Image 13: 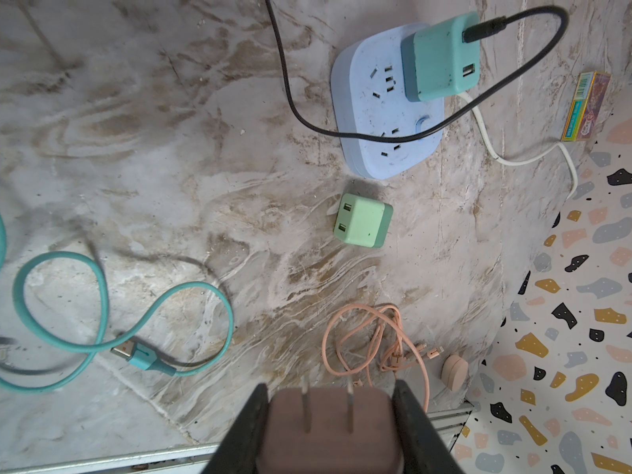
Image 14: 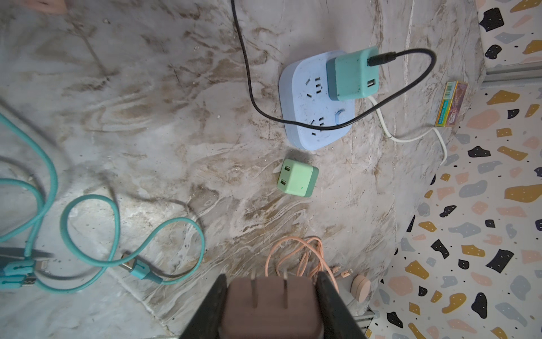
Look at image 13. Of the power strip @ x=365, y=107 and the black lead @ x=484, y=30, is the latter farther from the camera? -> No.
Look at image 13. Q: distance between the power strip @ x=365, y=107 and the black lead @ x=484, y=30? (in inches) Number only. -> 3.1
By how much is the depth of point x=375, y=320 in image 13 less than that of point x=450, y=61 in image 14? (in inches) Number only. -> 2.9
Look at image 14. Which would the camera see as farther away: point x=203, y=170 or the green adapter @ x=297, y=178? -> green adapter @ x=297, y=178
